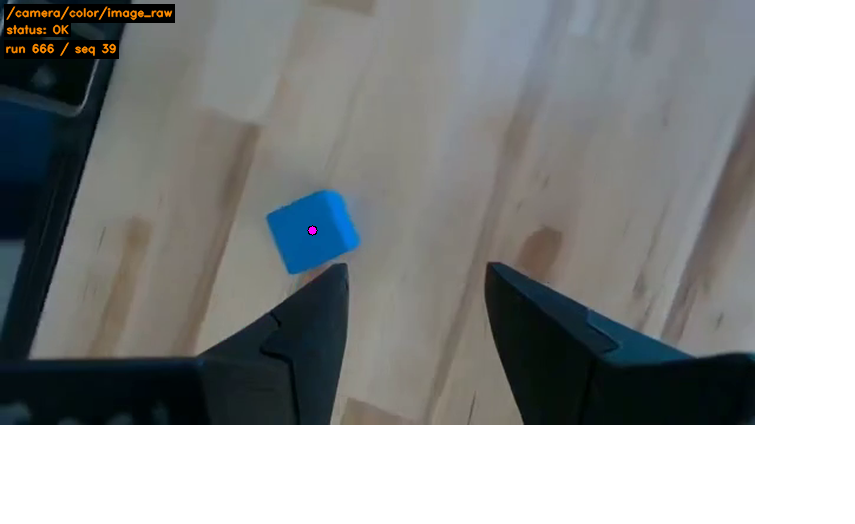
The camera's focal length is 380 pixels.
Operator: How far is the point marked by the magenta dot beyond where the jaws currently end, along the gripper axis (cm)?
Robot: 5.9
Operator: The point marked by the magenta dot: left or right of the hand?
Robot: left
